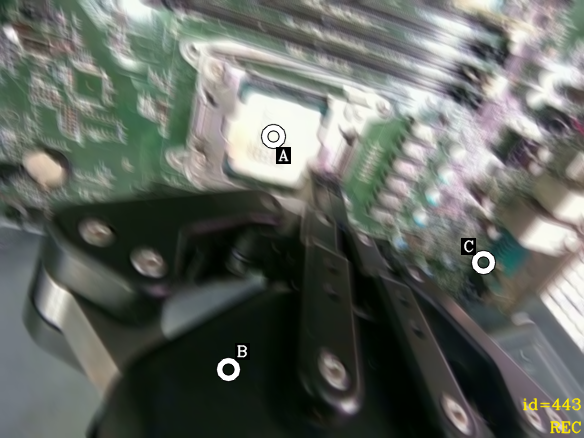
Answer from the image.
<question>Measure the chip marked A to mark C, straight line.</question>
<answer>159mm</answer>
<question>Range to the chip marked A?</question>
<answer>177mm</answer>
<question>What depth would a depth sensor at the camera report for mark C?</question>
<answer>231mm</answer>
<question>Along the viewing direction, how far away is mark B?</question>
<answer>64mm</answer>
